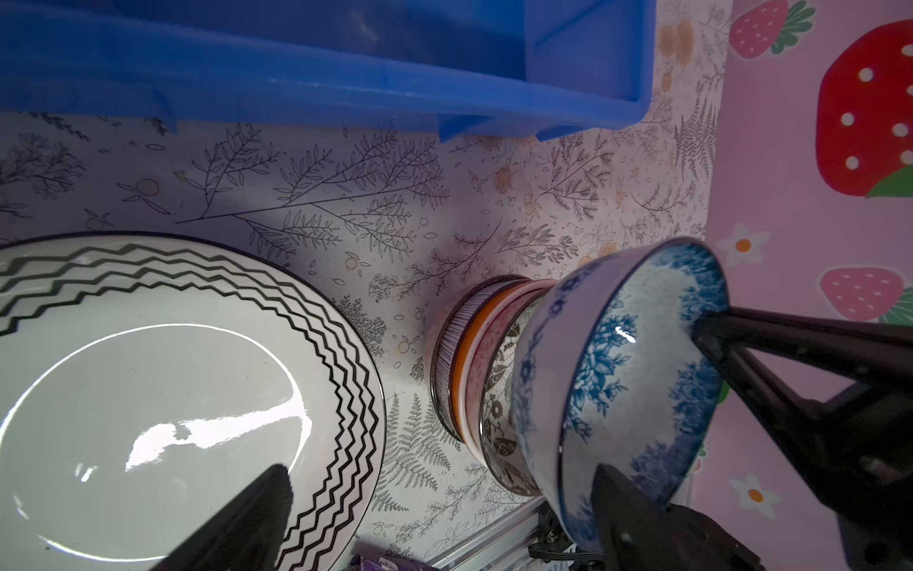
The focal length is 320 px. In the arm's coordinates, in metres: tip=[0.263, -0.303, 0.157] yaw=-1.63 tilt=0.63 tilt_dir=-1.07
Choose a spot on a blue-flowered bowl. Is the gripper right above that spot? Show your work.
Blue-flowered bowl: at (616, 383)
Where the gripper would land: (341, 367)
Gap right in the picture ≈ 0.122 m
Gap up in the picture ≈ -0.005 m
Picture right, in the arm's axes = (cos(yaw), sin(yaw)) = (cos(-1.63), sin(-1.63)) = (-0.059, -0.998)
Picture up, in the arm's axes = (-sin(yaw), cos(yaw)) = (0.998, -0.059)
Move = gap right × picture right + gap up × picture up = 0.122 × (-0.059, -0.998) + (-0.005) × (0.998, -0.059) = (-0.012, -0.121) m
Target = tip + move = (0.263, -0.303) + (-0.012, -0.121) = (0.251, -0.424) m
Distance to move = √((-0.012)² + (-0.121)²) = 0.122 m
Lined up (within 0.02 m)? 0.122 ≥ 0.02, so no
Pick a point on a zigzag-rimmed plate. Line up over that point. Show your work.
Zigzag-rimmed plate: at (185, 371)
Where the gripper would land: (341, 367)
Gap right in the picture ≈ -0.073 m
Gap up in the picture ≈ 0.005 m
Picture right, in the arm's axes = (cos(yaw), sin(yaw)) = (cos(-1.63), sin(-1.63)) = (-0.059, -0.998)
Picture up, in the arm's axes = (-sin(yaw), cos(yaw)) = (0.998, -0.059)
Move = gap right × picture right + gap up × picture up = -0.073 × (-0.059, -0.998) + 0.005 × (0.998, -0.059) = (0.009, 0.073) m
Target = tip + move = (0.263, -0.303) + (0.009, 0.073) = (0.272, -0.230) m
Distance to move = √(0.009² + 0.073²) = 0.074 m
Lined up before moving (within 0.02 m)? 0.074 ≥ 0.02, so no
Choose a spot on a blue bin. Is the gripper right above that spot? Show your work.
Blue bin: at (439, 82)
Where the gripper would land: (341, 367)
Gap right in the picture ≈ 0.028 m
Gap up in the picture ≈ 0.126 m
Picture right, in the arm's axes = (cos(yaw), sin(yaw)) = (cos(-1.63), sin(-1.63)) = (-0.059, -0.998)
Picture up, in the arm's axes = (-sin(yaw), cos(yaw)) = (0.998, -0.059)
Move = gap right × picture right + gap up × picture up = 0.028 × (-0.059, -0.998) + 0.126 × (0.998, -0.059) = (0.124, -0.035) m
Target = tip + move = (0.263, -0.303) + (0.124, -0.035) = (0.387, -0.338) m
Distance to move = √(0.124² + (-0.035)²) = 0.129 m
Lined up (within 0.02 m)? 0.129 ≥ 0.02, so no
